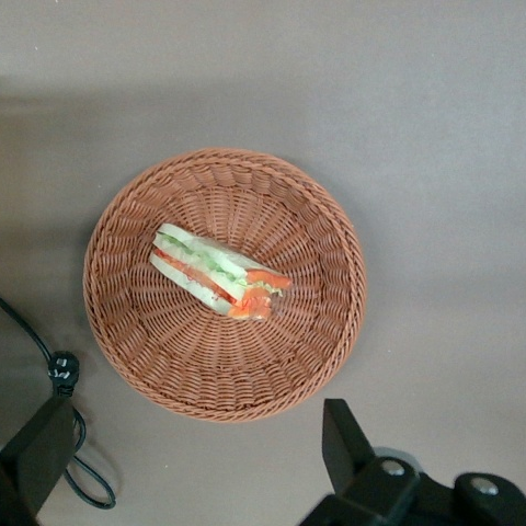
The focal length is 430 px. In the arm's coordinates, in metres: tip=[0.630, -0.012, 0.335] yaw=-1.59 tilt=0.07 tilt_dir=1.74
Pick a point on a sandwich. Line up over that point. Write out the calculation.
Sandwich: pixel (214, 275)
Spot straight below the gripper: (233, 287)
Offset right in the image ≈ -0.018 m
Offset up in the image ≈ 0.007 m
Image right, in the arm's axes = (cos(yaw), sin(yaw)) = (cos(-1.59), sin(-1.59)) = (-0.019, -1.000)
Image up, in the arm's axes = (-sin(yaw), cos(yaw)) = (1.000, -0.019)
Move = offset right × image right + offset up × image up = -0.018 × (-0.019, -1.000) + 0.007 × (1.000, -0.019) = (0.007, 0.018) m
Goal = tip + move = (0.630, -0.012) + (0.007, 0.018) = (0.637, 0.006) m
Length of the move = √(0.007² + 0.018²) = 0.019 m
Lined up before moving (within 0.02 m)? 0.019 < 0.02, so yes
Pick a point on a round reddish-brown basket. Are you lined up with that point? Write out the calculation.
Round reddish-brown basket: pixel (104, 318)
Spot straight below the gripper: (233, 287)
Offset right in the image ≈ -0.146 m
Offset up in the image ≈ -0.054 m
Image right, in the arm's axes = (cos(yaw), sin(yaw)) = (cos(-1.59), sin(-1.59)) = (-0.019, -1.000)
Image up, in the arm's axes = (-sin(yaw), cos(yaw)) = (1.000, -0.019)
Move = offset right × image right + offset up × image up = -0.146 × (-0.019, -1.000) + (-0.054) × (1.000, -0.019) = (-0.051, 0.147) m
Goal = tip + move = (0.630, -0.012) + (-0.051, 0.147) = (0.579, 0.135) m
Length of the move = √((-0.051)² + 0.147²) = 0.156 m
Lined up (within 0.02 m)? 0.156 ≥ 0.02, so no
